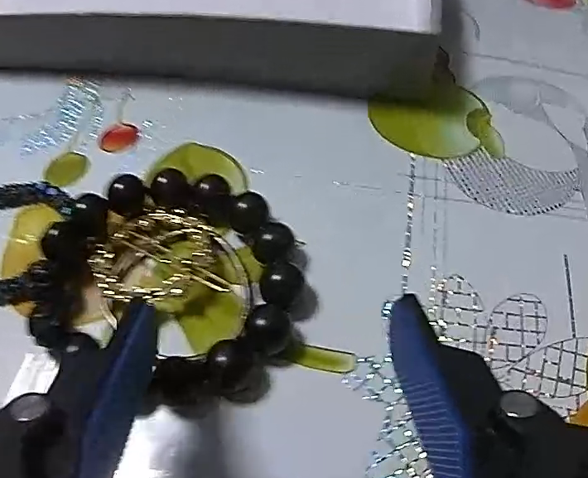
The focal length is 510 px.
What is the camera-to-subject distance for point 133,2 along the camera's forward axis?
0.263 m

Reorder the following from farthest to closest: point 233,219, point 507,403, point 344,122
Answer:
point 344,122 → point 233,219 → point 507,403

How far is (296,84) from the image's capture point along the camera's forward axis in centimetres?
20.7

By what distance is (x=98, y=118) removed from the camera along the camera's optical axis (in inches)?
8.18

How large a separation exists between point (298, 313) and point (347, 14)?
171 mm

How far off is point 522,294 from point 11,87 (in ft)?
0.816

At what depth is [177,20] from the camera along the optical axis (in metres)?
0.186

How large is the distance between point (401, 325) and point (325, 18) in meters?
0.187

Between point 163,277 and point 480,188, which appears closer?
point 163,277

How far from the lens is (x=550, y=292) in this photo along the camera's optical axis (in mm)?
157

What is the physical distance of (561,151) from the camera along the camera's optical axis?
0.196m

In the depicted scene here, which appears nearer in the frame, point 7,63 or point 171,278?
point 171,278

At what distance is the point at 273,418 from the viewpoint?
0.136 metres

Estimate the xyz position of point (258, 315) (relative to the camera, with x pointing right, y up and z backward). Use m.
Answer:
(-0.010, -0.021, -0.139)

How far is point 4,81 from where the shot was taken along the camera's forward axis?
226 millimetres

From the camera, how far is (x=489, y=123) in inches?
8.08

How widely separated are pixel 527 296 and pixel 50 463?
0.146 meters

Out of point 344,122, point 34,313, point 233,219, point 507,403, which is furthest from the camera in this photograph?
point 344,122

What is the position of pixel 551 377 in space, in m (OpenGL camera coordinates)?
(0.079, -0.044, -0.139)

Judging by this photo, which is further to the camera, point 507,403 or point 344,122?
point 344,122

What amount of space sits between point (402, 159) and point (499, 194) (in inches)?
1.58

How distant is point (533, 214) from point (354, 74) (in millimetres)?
90

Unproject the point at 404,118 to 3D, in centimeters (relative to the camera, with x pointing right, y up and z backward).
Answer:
(4.7, 5.0, -20.6)
